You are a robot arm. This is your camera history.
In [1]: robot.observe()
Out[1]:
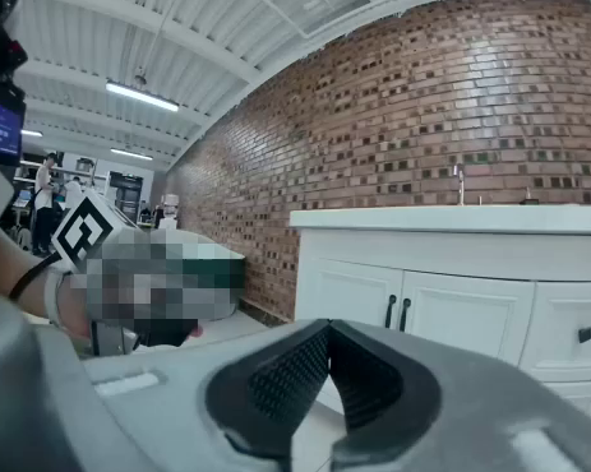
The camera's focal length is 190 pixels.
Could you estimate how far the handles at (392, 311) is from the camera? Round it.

0.4 m

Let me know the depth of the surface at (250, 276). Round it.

1.7 m

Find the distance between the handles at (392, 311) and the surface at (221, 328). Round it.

1.4 m

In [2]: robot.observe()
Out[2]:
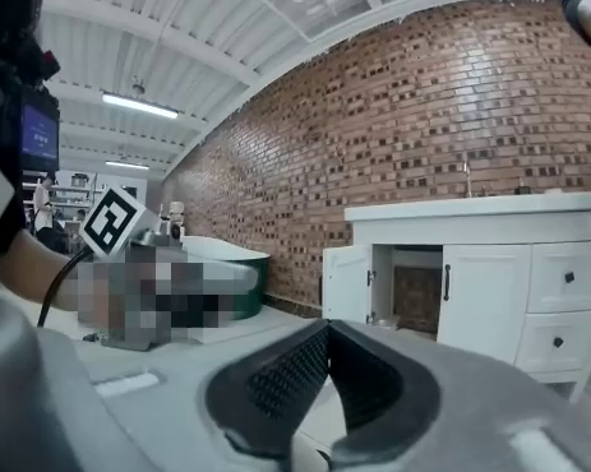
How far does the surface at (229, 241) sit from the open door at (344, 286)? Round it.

2.1 m

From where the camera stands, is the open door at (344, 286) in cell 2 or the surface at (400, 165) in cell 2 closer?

The open door at (344, 286) in cell 2

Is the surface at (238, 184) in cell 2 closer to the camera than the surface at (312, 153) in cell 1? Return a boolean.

False

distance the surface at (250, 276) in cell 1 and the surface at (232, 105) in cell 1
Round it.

2.3 m

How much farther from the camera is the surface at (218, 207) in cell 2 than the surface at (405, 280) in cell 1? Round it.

2.2 m

